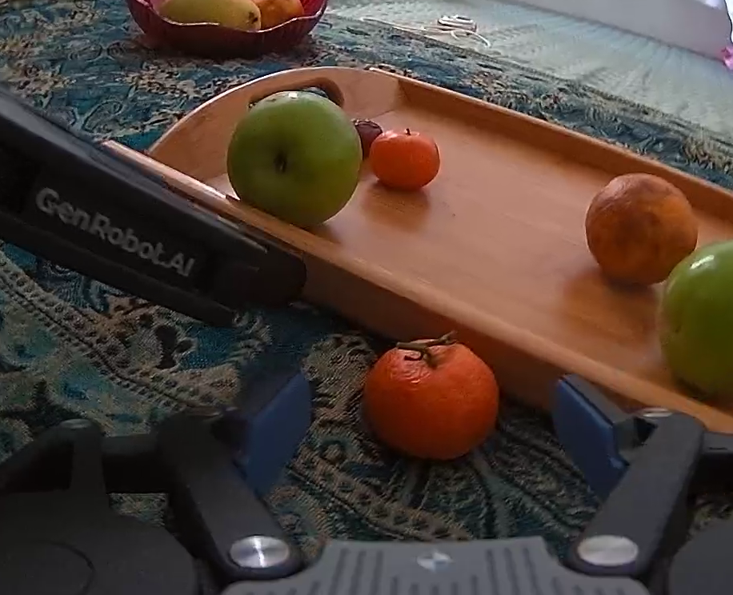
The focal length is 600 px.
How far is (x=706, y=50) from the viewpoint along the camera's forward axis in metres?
1.384

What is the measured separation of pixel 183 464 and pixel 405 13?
1040 mm

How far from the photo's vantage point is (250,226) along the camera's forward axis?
8.80 inches

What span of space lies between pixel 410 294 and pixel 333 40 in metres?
0.532

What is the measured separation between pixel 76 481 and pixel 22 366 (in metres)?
0.121

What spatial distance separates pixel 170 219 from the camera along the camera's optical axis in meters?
0.113

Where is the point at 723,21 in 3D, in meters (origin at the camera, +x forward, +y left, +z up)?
(1.307, -0.978, 0.756)

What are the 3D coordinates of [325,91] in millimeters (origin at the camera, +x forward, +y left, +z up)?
(381, 29, 136)

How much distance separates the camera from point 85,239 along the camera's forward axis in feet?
0.325

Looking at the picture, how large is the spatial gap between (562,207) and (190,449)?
275 millimetres

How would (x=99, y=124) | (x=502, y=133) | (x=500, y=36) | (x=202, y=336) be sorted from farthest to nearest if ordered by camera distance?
(x=500, y=36), (x=502, y=133), (x=99, y=124), (x=202, y=336)

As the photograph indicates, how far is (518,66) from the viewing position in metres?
0.652

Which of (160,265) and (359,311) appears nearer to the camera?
(160,265)

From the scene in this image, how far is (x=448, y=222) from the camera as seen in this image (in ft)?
0.929

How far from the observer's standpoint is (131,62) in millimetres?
480

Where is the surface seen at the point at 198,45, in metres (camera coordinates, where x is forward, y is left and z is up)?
(0.506, 0.161, 0.229)

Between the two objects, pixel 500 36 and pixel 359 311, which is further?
pixel 500 36

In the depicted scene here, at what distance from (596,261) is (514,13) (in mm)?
1207

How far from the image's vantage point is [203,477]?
0.253ft

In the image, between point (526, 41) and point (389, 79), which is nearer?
point (389, 79)

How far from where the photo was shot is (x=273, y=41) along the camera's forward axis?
53.0cm

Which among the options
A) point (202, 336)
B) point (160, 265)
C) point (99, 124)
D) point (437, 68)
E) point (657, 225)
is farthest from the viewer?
point (437, 68)
